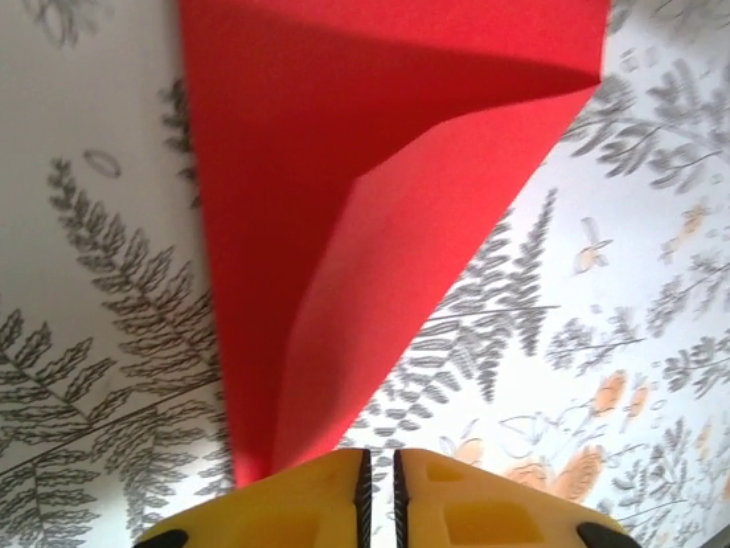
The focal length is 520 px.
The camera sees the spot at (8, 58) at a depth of 6.6 cm.
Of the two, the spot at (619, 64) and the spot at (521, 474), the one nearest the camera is the spot at (619, 64).
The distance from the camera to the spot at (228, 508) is 6.8 cm.
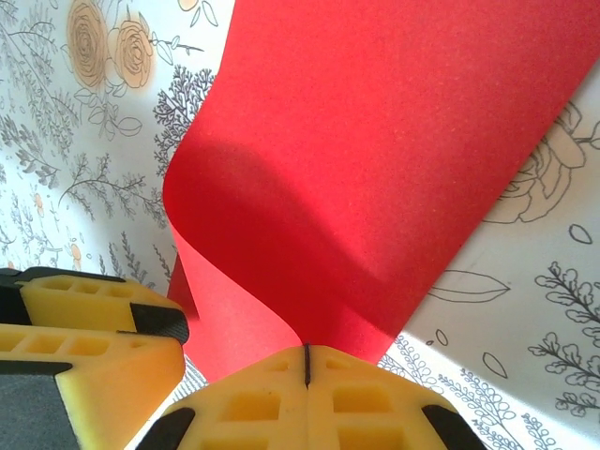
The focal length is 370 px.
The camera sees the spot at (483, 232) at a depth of 8.3 cm.
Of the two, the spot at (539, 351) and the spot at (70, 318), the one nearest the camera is the spot at (539, 351).
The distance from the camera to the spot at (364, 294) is 10.4 cm.
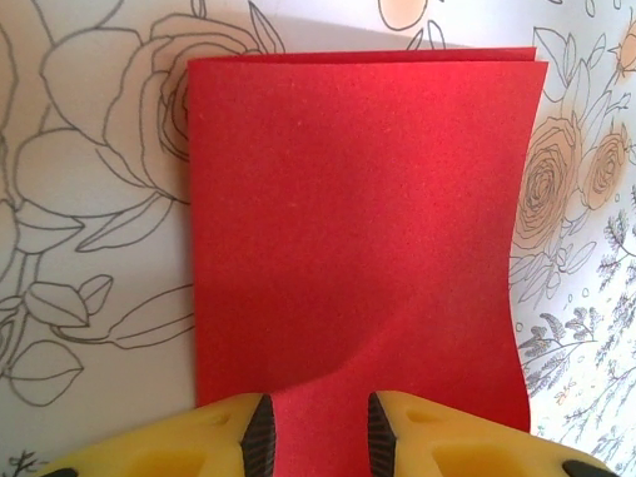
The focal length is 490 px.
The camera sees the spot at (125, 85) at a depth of 6.1 cm.
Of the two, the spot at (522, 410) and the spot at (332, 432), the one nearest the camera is the spot at (332, 432).
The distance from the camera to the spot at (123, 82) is 6.1 cm.
